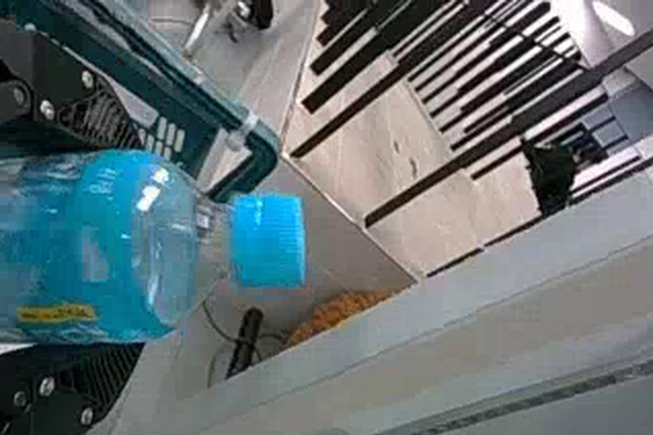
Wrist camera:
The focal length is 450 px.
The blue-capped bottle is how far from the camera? About 13.8 cm from the camera.
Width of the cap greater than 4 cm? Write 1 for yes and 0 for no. 0
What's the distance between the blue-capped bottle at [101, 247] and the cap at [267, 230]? Somewhere around 5.6 cm.
